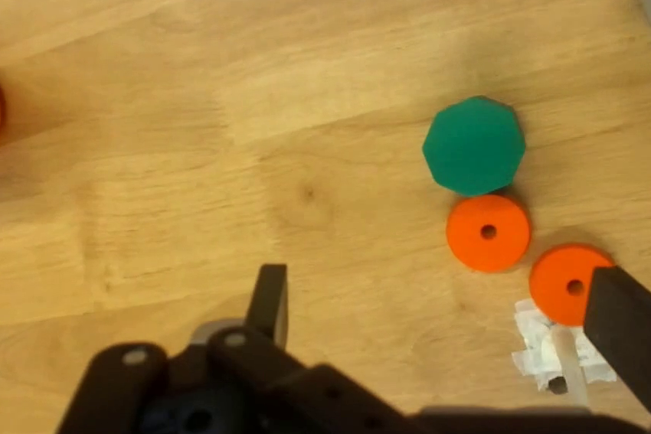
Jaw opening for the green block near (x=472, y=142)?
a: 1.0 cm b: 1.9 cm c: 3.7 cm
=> c
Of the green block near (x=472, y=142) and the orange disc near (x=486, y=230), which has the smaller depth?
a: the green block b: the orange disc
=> a
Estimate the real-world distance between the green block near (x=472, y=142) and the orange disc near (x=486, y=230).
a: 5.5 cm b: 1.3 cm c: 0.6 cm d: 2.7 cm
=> a
